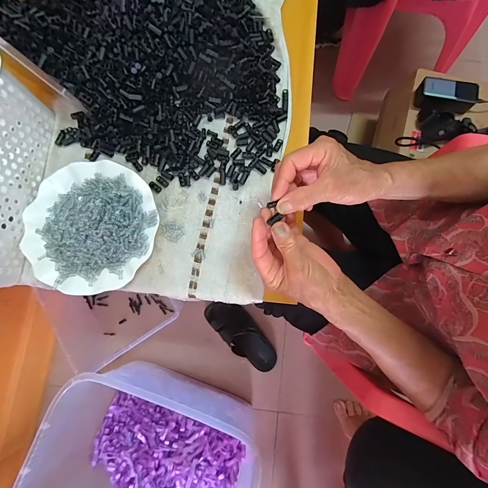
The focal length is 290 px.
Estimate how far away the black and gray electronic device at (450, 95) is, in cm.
69.7
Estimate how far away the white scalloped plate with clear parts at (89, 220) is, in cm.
38.6
